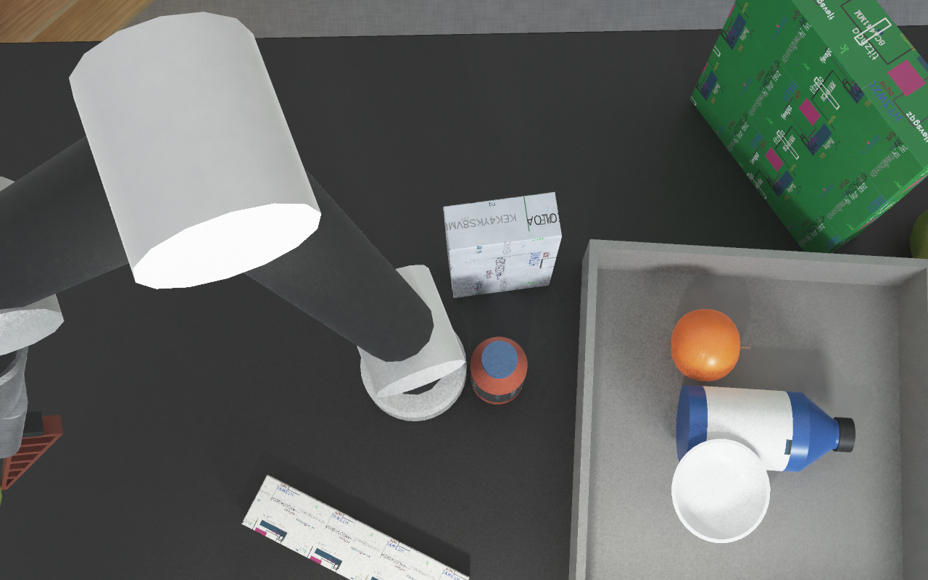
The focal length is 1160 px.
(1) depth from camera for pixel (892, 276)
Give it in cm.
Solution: 104.4 cm
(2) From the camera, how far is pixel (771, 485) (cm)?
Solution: 103.7 cm
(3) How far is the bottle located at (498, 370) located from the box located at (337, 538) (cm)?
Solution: 20.6 cm
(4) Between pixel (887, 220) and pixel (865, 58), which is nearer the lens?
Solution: Pixel (865, 58)
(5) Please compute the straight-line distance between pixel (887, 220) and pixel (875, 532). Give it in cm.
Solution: 29.0 cm
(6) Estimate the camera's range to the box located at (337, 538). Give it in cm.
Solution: 100.0 cm
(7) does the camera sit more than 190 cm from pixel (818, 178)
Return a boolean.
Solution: False
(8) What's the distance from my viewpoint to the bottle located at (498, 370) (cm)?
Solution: 96.0 cm
